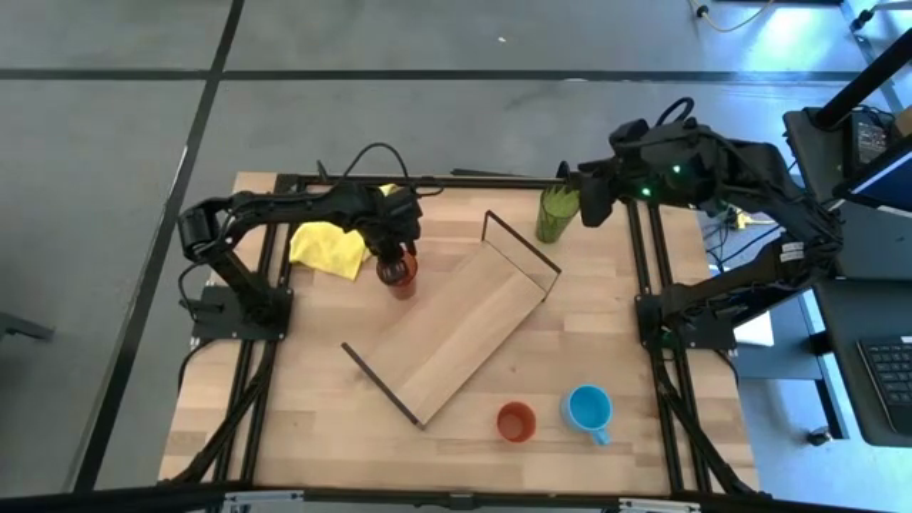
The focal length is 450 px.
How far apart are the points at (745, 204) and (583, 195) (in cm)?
18.7
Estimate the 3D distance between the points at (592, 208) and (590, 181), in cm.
3.7
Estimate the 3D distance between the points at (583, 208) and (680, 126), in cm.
15.5
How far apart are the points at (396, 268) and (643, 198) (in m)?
0.491
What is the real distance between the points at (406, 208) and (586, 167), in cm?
33.3
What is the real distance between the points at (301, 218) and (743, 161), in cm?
63.4
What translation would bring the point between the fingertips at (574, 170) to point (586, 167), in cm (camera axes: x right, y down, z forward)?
1.7, -0.4, -0.3
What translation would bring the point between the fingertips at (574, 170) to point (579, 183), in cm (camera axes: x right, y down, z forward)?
-0.1, 2.5, -2.7
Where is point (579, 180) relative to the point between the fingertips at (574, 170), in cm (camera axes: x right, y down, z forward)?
-0.2, 2.1, -3.0
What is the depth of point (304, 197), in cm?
74.9
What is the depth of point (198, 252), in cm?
68.0
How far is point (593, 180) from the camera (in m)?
0.614
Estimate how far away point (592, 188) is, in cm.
59.9
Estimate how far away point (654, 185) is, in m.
0.598
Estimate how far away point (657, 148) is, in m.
0.526
